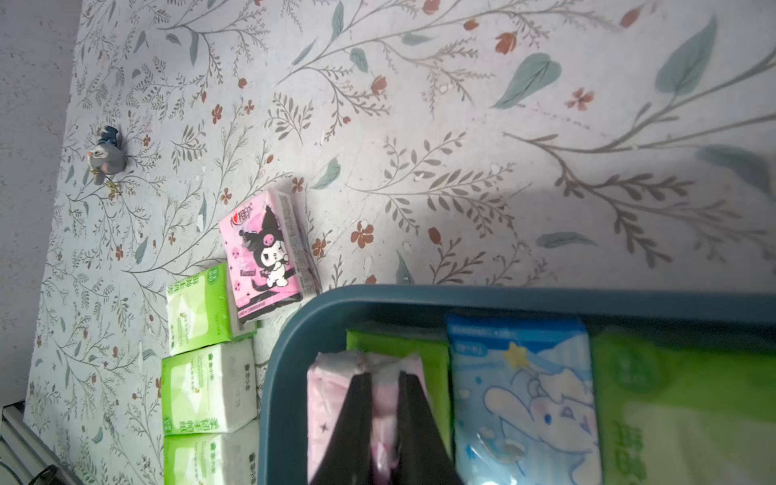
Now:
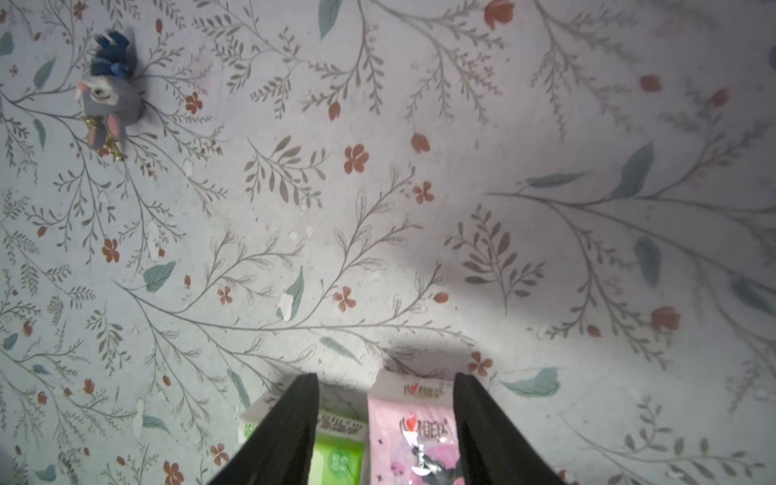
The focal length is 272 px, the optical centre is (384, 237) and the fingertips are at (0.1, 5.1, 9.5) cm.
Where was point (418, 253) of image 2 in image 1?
[254, 141]
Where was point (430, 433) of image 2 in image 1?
[249, 219]
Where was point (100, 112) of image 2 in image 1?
[99, 163]
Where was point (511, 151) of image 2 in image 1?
[282, 54]
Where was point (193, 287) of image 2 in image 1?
[157, 245]
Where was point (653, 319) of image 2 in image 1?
[372, 89]
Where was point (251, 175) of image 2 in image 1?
[175, 158]
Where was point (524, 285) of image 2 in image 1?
[306, 120]
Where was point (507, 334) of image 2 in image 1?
[306, 155]
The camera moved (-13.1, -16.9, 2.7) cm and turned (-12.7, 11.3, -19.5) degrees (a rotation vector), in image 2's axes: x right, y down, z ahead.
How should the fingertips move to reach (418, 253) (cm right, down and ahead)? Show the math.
Same point in image 1: (254, 141)
Lens distortion: small
With the camera's turn undone = (254, 141) rotated by (12.7, -11.3, 19.5) degrees = (220, -12)
Parallax in y = -12 − 253 = -265 px
Pixels from centre = -12 − 237 = -249 px
Depth = (focal length × move down − pixels from centre × move ahead) ÷ parallax = (272 × (-16.9) − (-249) × 2.7) ÷ (-265) = (-4596.8 − (-672.3)) ÷ (-265) = -3924.5 ÷ (-265) = 14.8 cm
Right of the camera = (x − centre x) × depth ÷ focal length = (418 − 384) × 14.8 ÷ 272 = 1.9 cm
Down from the camera = (y − centre y) × depth ÷ focal length = (253 − 237) × 14.8 ÷ 272 = 0.9 cm
Offset = (right, down, depth) − fingertips = (1.9, 0.9, 14.8) − (0.1, 5.1, 9.5) = (1.8, -4.2, 5.3) cm
Between the fingers? no
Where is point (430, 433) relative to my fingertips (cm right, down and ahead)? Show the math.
Same point in image 1: (249, 219)
Lens distortion: small
With the camera's turn undone = (249, 219) rotated by (12.7, -11.3, 19.5) degrees = (191, 86)
Parallax in y = 86 − 433 = -347 px
Pixels from centre = 86 − 237 = -151 px
Depth = (focal length × move down − pixels from centre × move ahead) ÷ parallax = (272 × (-16.9) − (-151) × 2.7) ÷ (-347) = (-4596.8 − (-407.7)) ÷ (-347) = -4189.1 ÷ (-347) = 12.1 cm
Right of the camera ≈ 2.1 cm
Down from the camera ≈ 8.1 cm
Offset = (right, down, depth) − fingertips = (2.1, 8.1, 12.1) − (0.1, 5.1, 9.5) = (2.0, 3.0, 2.6) cm
Between the fingers? no
